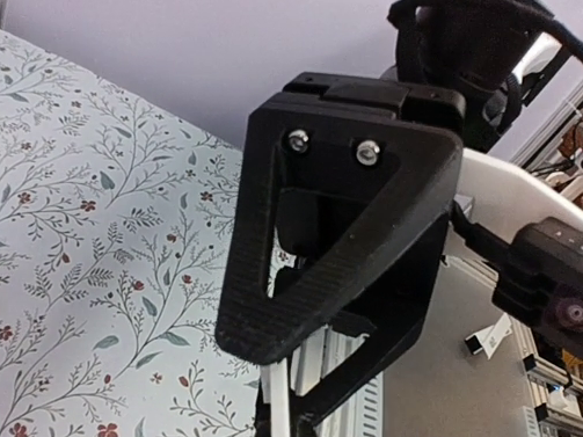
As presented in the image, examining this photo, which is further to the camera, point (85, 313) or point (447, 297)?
point (447, 297)

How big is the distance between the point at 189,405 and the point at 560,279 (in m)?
0.311

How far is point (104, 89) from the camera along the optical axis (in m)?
0.571

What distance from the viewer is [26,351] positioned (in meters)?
0.267

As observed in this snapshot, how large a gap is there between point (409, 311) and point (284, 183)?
0.075 metres

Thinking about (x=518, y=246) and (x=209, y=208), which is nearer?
(x=518, y=246)

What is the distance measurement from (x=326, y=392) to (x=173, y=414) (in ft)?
0.778

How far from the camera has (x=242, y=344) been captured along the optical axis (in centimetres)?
7.9

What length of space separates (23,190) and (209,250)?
0.230 m

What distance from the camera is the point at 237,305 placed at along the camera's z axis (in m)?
0.085

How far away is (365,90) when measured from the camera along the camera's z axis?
0.408ft

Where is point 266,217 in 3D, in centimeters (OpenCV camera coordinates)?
(-0.6, 0.0, 9.9)

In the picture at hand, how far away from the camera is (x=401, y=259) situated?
14.2 centimetres

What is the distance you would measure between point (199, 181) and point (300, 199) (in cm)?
41.2

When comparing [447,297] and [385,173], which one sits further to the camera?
[447,297]

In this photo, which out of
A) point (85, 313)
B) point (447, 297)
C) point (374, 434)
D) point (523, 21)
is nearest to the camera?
point (523, 21)

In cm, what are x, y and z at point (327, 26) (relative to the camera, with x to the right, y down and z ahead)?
(5.7, -29.9, 56.6)

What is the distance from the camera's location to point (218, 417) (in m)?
0.321

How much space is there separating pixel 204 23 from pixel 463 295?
66.0 cm

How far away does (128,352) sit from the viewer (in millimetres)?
320

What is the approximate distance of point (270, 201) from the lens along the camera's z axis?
10.3 cm

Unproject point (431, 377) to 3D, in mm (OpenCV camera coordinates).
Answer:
(195, 218, 494)

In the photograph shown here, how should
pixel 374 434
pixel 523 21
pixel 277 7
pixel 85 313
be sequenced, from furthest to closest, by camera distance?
pixel 277 7
pixel 374 434
pixel 85 313
pixel 523 21
